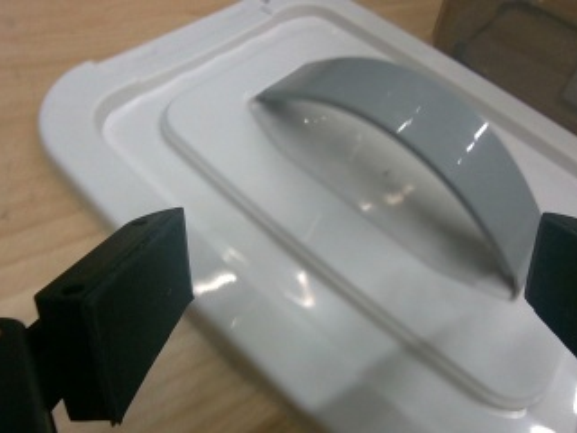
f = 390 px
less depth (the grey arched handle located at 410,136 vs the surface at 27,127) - the grey arched handle located at 410,136
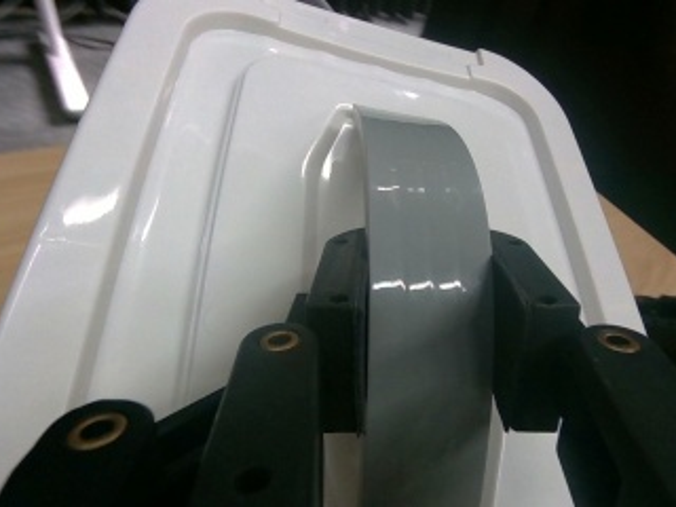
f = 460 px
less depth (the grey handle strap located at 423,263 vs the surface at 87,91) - the grey handle strap located at 423,263
